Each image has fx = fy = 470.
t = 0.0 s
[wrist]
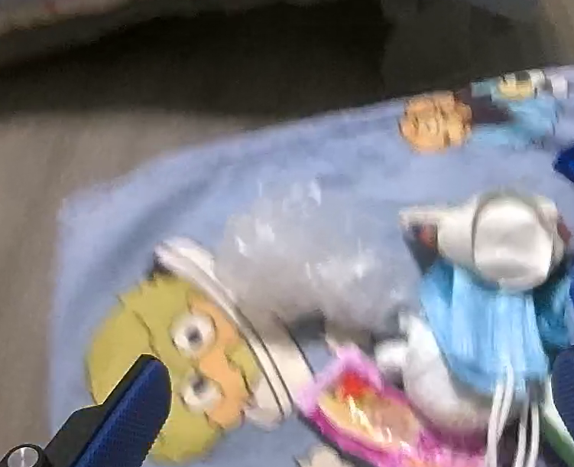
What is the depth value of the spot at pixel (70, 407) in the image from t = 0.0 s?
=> Around 27 centimeters
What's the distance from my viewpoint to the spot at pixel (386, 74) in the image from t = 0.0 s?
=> Around 68 centimeters
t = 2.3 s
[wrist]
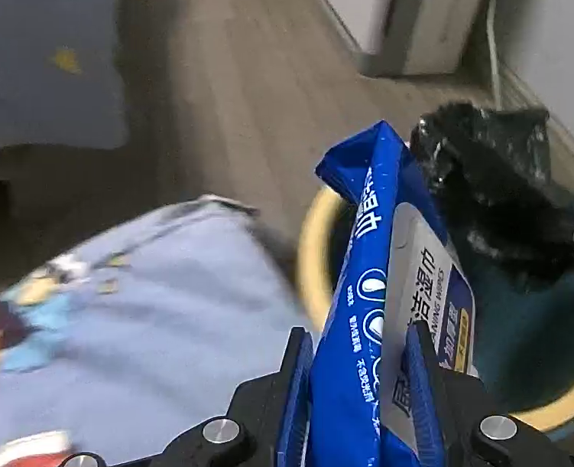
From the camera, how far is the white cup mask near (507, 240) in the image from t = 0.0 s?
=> Around 21 centimeters
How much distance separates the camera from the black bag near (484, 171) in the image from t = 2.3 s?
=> Around 23 centimeters
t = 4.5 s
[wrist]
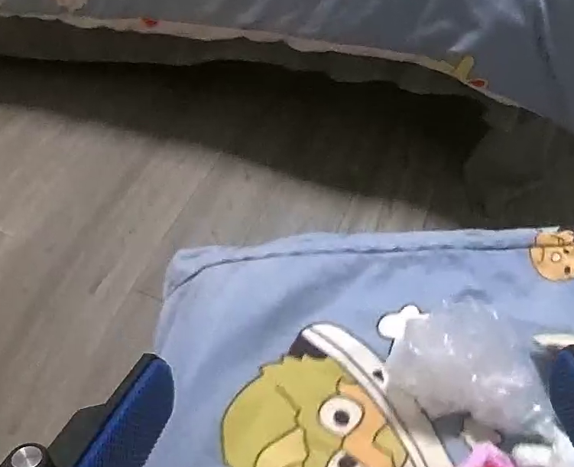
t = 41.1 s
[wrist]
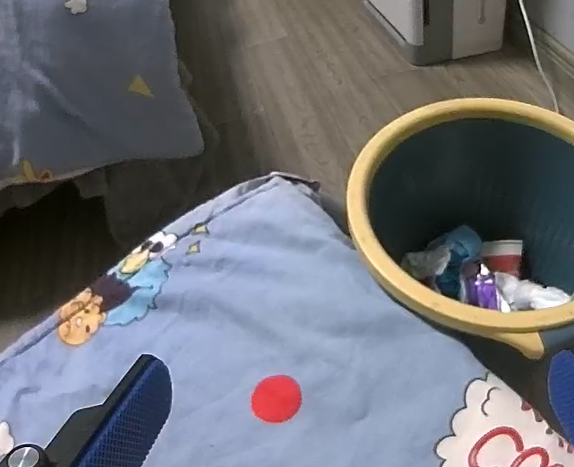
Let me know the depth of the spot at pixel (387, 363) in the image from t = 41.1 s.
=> Around 32 centimeters
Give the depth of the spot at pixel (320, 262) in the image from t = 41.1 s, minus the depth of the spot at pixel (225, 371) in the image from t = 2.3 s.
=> 9 centimeters
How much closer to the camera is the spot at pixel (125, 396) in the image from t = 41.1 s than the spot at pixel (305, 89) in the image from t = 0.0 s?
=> 62 centimeters
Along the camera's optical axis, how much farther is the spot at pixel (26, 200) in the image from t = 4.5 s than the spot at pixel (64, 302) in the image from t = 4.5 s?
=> Around 14 centimeters
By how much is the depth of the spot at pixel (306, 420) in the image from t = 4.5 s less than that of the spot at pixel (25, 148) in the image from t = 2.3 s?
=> 25 centimeters
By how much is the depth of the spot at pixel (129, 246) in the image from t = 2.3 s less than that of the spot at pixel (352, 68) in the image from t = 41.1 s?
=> 65 centimeters
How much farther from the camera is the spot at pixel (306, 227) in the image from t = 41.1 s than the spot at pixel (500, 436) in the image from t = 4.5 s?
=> 14 centimeters
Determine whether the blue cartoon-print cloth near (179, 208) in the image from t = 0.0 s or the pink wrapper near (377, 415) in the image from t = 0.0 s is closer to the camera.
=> The pink wrapper
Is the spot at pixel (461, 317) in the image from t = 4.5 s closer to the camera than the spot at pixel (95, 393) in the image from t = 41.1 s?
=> Yes
